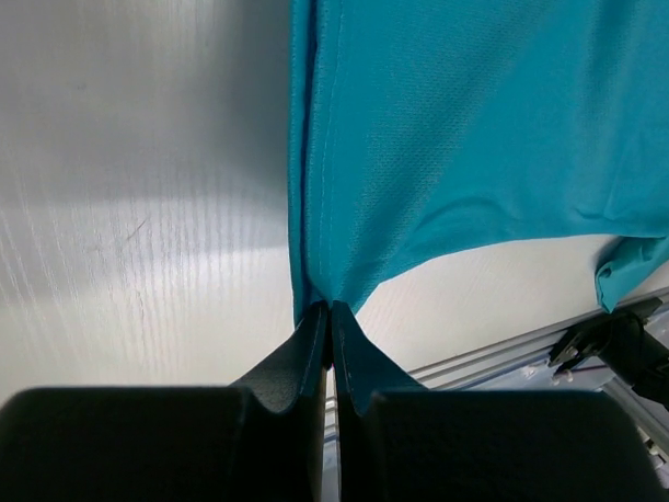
Question: Give the depth of point column 79, row 366 relative to the camera. I need it in cm. Round it.
Answer: approximately 18 centimeters

Question: Taking depth into account, what's the distance between point column 402, row 42 and point column 61, row 78, in cm? Round it.
Answer: approximately 10 centimeters

Question: Find how much deeper point column 623, row 275 is than point column 108, row 144 in this image. I need it in cm. Round it.
Answer: approximately 29 centimeters

Question: Compared with point column 18, row 499, is point column 402, row 42 farther from the camera?
Answer: yes

Question: Report the depth value at point column 61, row 78. I need it in cm. Round it.
Answer: approximately 11 centimeters

